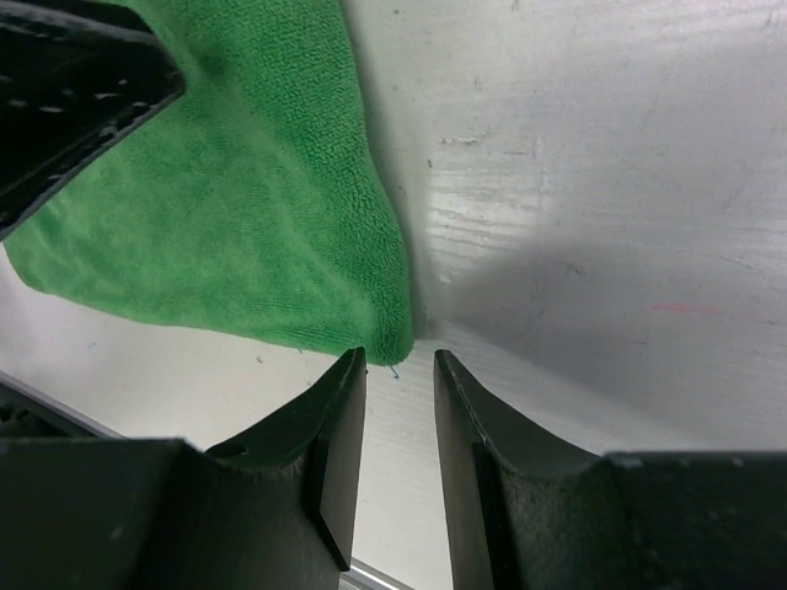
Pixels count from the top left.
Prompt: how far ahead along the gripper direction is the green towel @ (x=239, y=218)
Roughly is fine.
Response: 6cm

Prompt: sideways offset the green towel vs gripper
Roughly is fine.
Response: 6cm to the left

